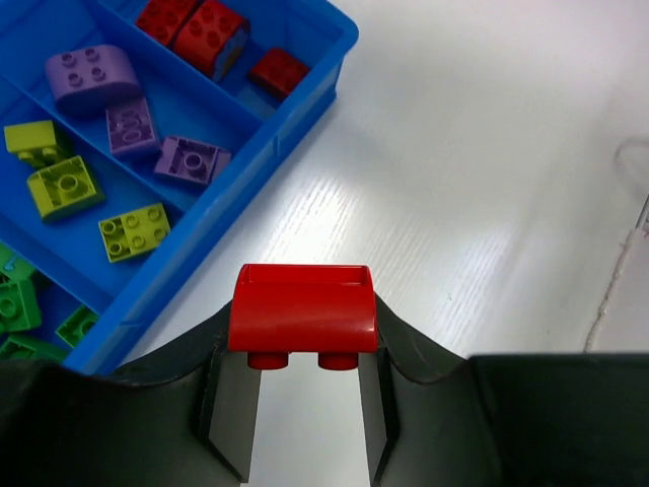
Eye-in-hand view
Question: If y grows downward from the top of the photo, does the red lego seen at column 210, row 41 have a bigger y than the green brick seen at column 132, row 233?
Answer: no

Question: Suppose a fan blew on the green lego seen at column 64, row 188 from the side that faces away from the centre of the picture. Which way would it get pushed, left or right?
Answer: right

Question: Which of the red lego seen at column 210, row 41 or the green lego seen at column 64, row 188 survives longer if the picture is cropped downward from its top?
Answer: the green lego

